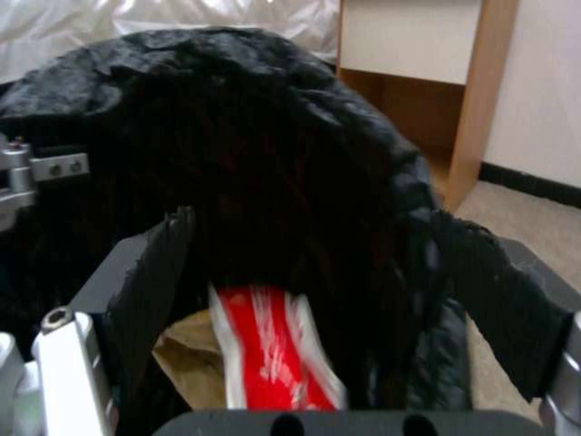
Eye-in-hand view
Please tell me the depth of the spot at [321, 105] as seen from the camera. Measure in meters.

0.171

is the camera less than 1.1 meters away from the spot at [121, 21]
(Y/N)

Y.

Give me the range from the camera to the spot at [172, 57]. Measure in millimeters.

187

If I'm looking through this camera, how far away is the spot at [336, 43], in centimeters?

92.9

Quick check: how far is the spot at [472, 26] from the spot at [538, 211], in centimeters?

48.1

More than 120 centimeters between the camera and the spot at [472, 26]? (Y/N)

N.

